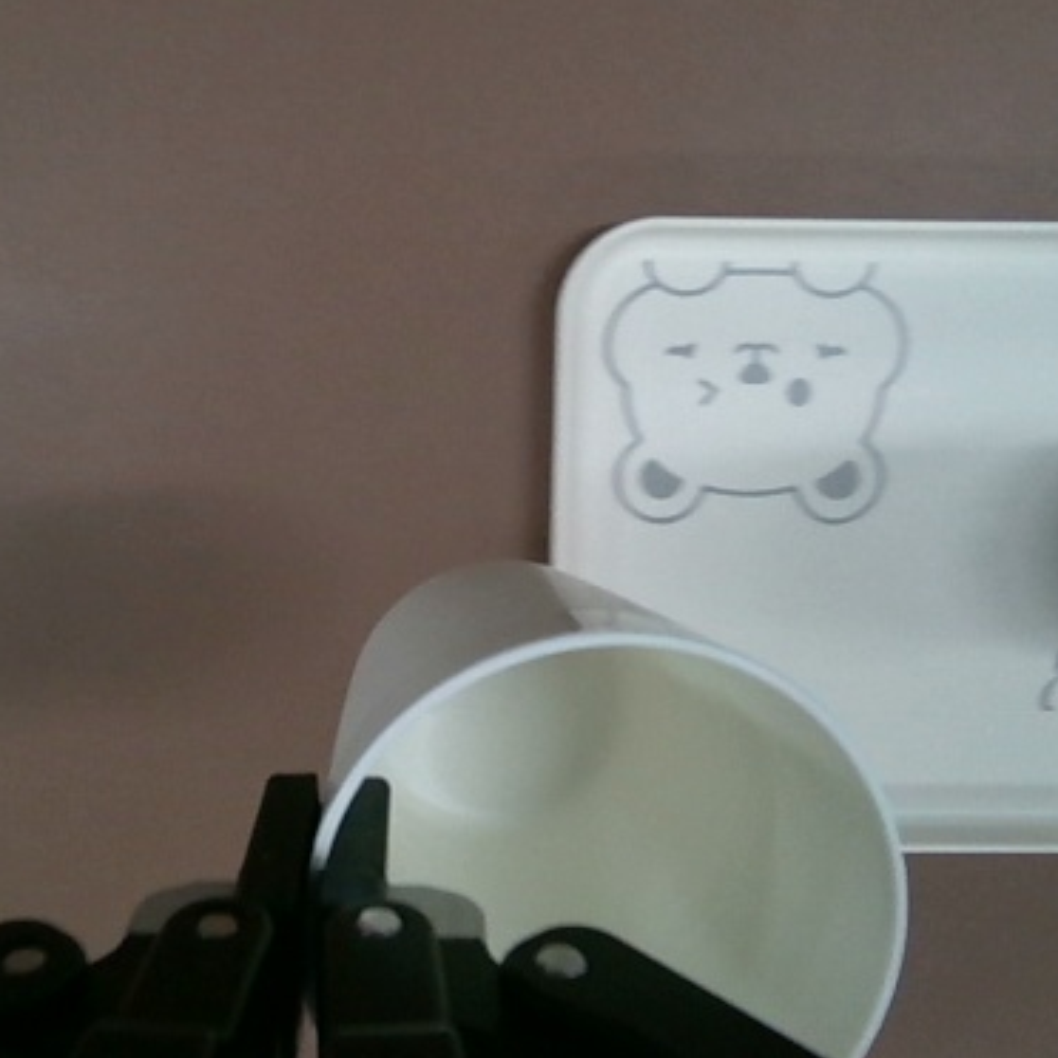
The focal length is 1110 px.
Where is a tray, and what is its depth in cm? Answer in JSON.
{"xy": [880, 450], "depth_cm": 38.0}
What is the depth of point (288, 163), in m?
0.371
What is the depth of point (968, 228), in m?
0.368
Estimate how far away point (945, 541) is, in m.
0.384
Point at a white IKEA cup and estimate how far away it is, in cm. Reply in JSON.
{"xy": [601, 769], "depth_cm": 21.5}
